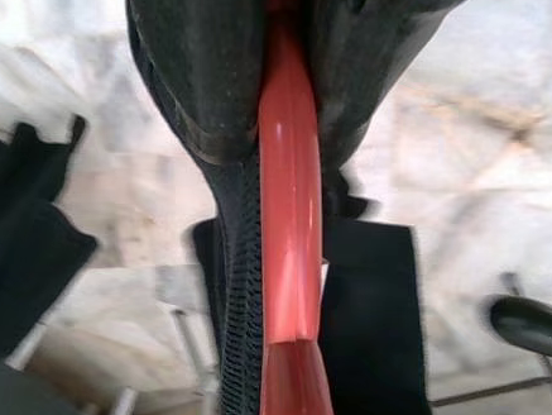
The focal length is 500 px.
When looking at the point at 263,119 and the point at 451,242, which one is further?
the point at 451,242

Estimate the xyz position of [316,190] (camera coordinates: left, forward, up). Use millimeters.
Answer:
(-5, 67, 2)

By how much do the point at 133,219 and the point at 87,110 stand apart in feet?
0.969

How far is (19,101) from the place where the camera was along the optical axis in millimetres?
1028

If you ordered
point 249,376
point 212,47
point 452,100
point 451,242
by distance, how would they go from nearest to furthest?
point 212,47 < point 249,376 < point 452,100 < point 451,242

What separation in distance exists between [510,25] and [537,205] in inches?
14.49

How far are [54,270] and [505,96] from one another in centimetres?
82.1

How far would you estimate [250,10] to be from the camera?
0.058m

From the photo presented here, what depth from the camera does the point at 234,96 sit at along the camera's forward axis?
67mm

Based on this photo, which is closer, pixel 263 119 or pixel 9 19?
pixel 263 119

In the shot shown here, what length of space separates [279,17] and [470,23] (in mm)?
875

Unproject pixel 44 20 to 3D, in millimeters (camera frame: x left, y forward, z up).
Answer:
(434, 910, 350)

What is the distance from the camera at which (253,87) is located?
0.220ft

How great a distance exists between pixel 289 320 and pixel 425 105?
92.0 cm

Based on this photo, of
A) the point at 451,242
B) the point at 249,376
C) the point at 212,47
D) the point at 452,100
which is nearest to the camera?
the point at 212,47

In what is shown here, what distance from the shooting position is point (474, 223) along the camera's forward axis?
1.065 meters

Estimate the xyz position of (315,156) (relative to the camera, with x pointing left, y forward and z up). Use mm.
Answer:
(-5, 67, 7)

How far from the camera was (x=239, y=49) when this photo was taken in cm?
6.0

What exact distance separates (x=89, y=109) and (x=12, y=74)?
0.170m

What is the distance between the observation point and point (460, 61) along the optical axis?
87.4 cm

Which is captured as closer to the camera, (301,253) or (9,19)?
(301,253)

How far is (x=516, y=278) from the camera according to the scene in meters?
1.142

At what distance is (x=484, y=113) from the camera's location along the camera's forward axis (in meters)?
0.923
